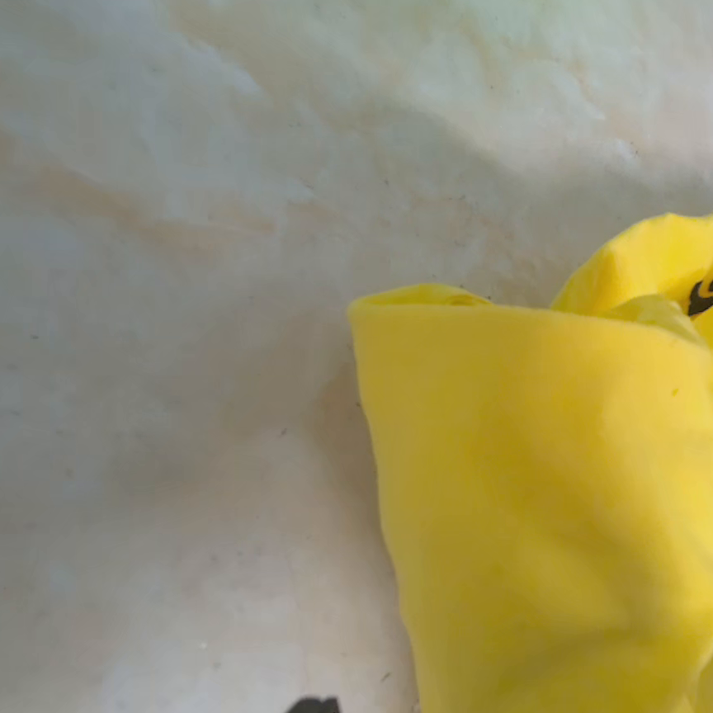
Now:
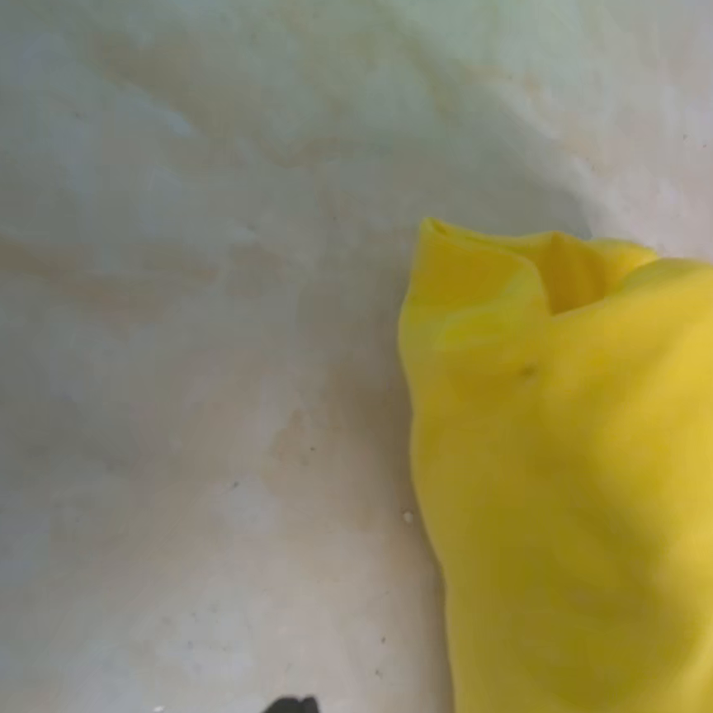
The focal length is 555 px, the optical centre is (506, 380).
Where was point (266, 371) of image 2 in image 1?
[318, 325]
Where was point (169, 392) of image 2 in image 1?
[226, 336]
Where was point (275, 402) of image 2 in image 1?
[324, 355]
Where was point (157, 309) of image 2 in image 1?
[218, 256]
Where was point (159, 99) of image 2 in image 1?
[228, 58]
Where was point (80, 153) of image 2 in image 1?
[155, 104]
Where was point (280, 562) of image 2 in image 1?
[324, 513]
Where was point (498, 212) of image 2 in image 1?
[542, 188]
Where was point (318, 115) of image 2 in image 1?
[374, 83]
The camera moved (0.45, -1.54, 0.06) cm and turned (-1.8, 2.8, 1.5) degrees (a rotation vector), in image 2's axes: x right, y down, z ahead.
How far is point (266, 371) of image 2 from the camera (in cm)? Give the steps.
Same point in image 1: (318, 325)
Lens distortion: small
Without the rotation = (318, 325) rotated by (1.8, -2.8, -1.5) degrees = (285, 312)
Parallax in y = 312 - 371 = -59 px
Pixels from centre = 312 - 380 = -68 px
Depth = (focal length * move down - pixels from centre * move ahead) / parallax = (555 * (-1.54) - (-68) * 0.06) / (-59) = (-854.7 - (-4.08)) / (-59) = -850.62 / (-59) = 14.4 cm
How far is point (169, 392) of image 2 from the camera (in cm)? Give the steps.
Same point in image 1: (226, 336)
Lens distortion: small
Without the rotation = (226, 336) rotated by (1.8, -2.8, -1.5) degrees = (189, 325)
Parallax in y = 325 - 392 = -67 px
Pixels from centre = 325 - 380 = -55 px
Depth = (focal length * move down - pixels from centre * move ahead) / parallax = (555 * (-1.54) - (-55) * 0.06) / (-67) = (-854.7 - (-3.3)) / (-67) = -851.4 / (-67) = 12.7 cm
